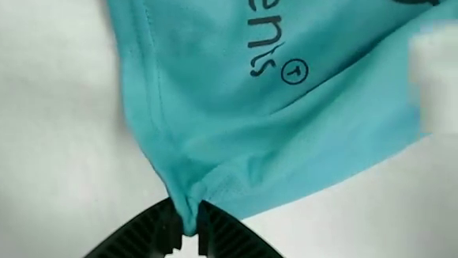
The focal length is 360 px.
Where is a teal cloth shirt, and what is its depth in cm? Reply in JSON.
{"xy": [265, 92], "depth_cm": 16.0}
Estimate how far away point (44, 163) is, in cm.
18.8
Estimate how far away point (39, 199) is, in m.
0.196
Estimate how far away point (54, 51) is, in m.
0.166
